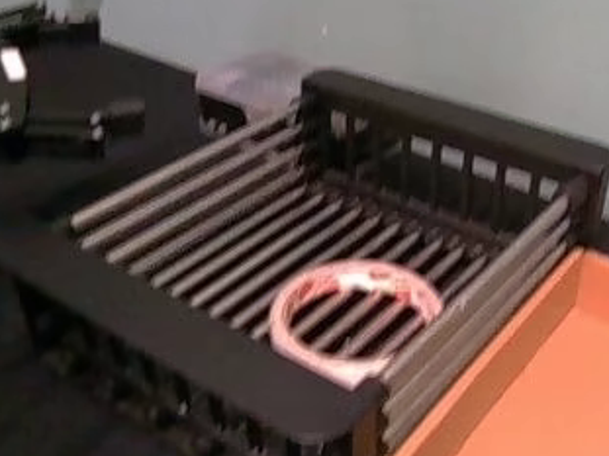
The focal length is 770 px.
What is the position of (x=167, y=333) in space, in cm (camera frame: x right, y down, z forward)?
(-5.2, 4.1, 30.5)

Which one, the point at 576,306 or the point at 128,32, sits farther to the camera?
the point at 128,32

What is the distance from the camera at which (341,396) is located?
0.27 m

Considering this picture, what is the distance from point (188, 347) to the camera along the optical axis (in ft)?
0.97

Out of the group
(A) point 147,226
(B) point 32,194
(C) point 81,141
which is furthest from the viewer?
(B) point 32,194

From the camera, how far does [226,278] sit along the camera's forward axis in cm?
45.6

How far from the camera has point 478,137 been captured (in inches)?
17.36

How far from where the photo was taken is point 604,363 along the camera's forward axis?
392mm

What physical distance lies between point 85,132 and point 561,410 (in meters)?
0.27

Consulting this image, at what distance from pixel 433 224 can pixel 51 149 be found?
229mm

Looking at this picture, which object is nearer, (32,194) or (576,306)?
(576,306)

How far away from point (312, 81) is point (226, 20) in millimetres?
246

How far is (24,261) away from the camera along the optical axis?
358 millimetres

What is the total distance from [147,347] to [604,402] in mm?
224

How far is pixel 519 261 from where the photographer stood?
0.37 metres

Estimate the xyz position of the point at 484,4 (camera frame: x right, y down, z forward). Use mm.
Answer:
(125, -154, 527)

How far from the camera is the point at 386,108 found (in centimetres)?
47.9

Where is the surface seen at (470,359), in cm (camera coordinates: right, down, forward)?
(7.8, 6.1, 35.2)

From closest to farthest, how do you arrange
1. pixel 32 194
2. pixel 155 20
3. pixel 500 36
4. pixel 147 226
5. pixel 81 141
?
1. pixel 81 141
2. pixel 147 226
3. pixel 500 36
4. pixel 32 194
5. pixel 155 20

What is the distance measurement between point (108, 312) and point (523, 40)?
34.1 cm

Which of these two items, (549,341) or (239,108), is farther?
(239,108)

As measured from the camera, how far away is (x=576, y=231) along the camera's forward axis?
413 mm

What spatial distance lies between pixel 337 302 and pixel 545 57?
8.88 inches
